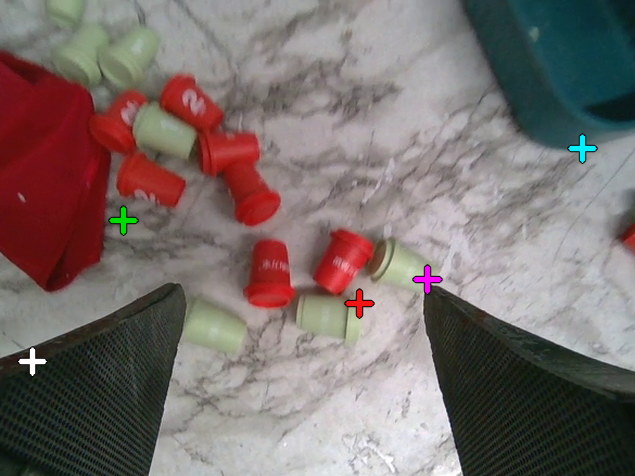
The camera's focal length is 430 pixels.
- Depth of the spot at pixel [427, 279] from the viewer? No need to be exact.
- I'd estimate 0.31 m.
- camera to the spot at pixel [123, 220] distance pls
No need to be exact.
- Estimated at 0.32 m.
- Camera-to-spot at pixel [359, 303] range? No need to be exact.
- I'd say 0.32 m.
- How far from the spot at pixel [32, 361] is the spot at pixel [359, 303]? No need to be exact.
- Close to 0.26 m.
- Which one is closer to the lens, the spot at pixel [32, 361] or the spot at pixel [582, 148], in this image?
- It looks like the spot at pixel [32, 361] is nearer.
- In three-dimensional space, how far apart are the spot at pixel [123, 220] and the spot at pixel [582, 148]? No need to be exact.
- Just about 0.37 m.
